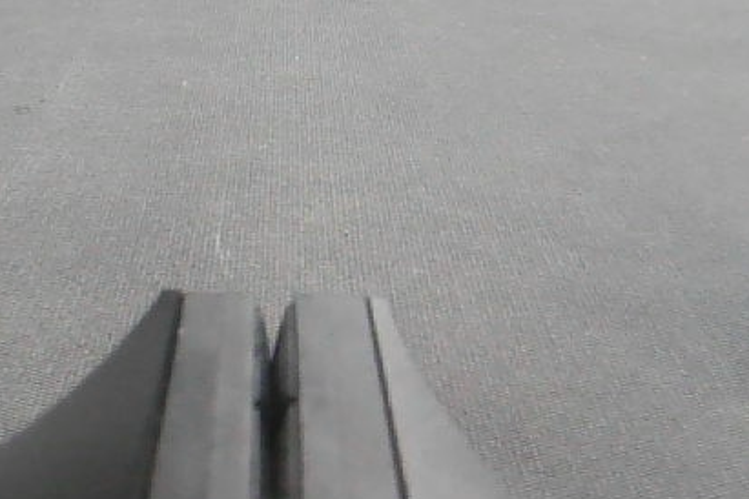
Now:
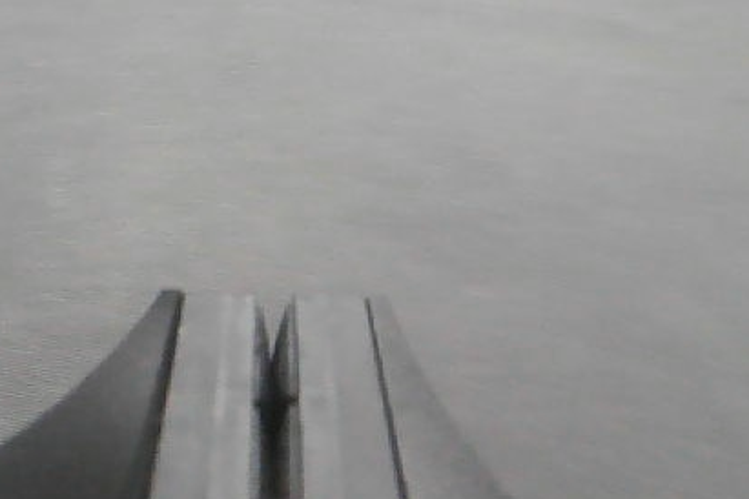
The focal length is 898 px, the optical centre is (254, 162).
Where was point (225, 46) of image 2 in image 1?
[381, 70]
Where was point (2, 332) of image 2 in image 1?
hidden
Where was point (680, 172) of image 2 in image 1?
out of view
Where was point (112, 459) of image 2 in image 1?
on the gripper
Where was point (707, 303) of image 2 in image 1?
out of view
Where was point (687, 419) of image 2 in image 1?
out of view
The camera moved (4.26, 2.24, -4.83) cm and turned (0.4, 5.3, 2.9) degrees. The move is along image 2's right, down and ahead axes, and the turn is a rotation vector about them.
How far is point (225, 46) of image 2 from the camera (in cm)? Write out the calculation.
Same point in image 1: (381, 70)
Lens distortion: small
With the camera's turn undone = (381, 70) rotated by (-0.4, -5.3, -2.9) degrees = (293, 73)
Shift in x = 293 − 225 = 68 px
Pixels from centre = 293 − 254 = 39 px
Depth = (focal length × move right − pixels from centre × move ahead) ÷ shift = (898 × 4.26 − 39 × (-4.83)) ÷ 68 = (3825.48 − (-188.37)) ÷ 68 = 4013.85 ÷ 68 = 59.0 cm
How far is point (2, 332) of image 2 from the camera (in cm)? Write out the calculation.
Same point in image 1: hidden, so can't triangulate
Estimated depth ≈ 32.2 cm
